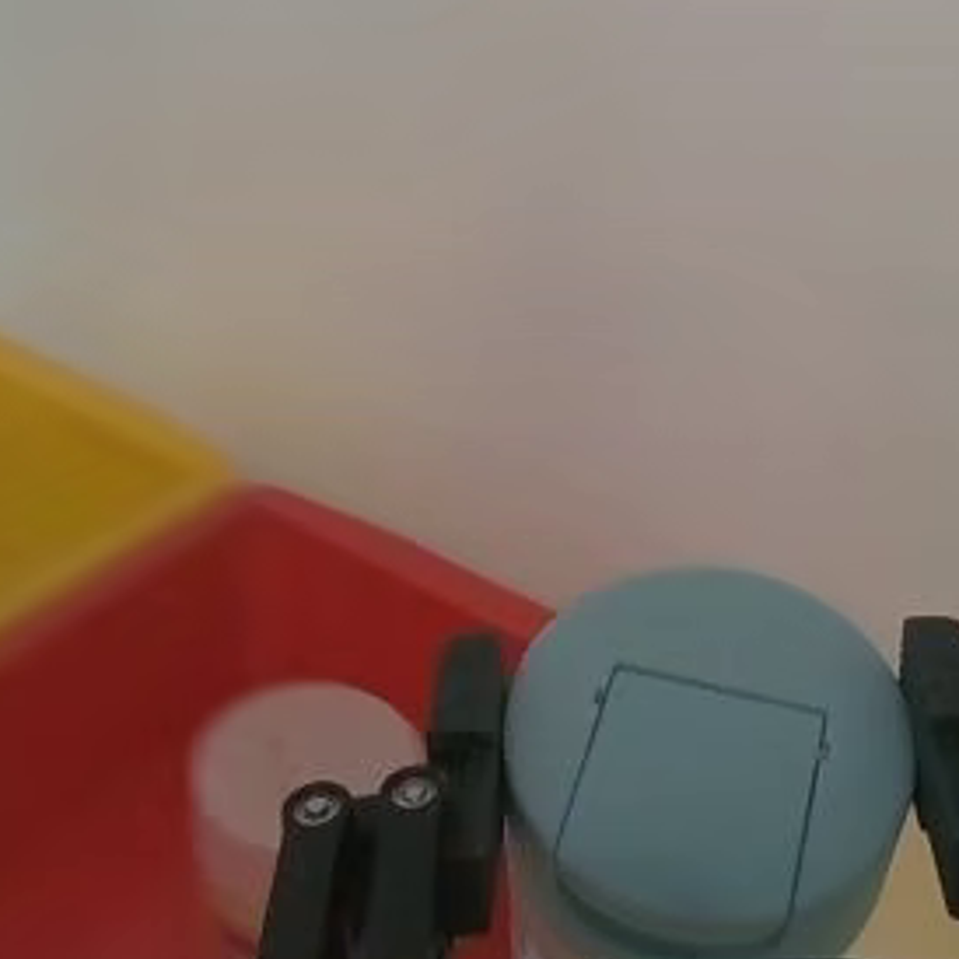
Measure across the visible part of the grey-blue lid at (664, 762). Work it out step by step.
Actual span ≈ 4.4 cm
Opposite edges: (509, 762), (908, 762)
Span in the image = 908 - 509 = 399 px
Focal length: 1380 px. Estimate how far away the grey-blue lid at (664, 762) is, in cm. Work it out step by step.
Depth = focal length × actual span / span in the image = 1380 × 4.4 / 399 = 15.2 cm
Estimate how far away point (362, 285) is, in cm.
42.0
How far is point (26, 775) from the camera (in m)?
0.319
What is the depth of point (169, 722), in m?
0.354
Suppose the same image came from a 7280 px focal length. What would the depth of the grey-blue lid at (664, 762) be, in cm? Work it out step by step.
Depth = focal length × actual span / span in the image = 7280 × 4.4 / 399 = 80.3 cm
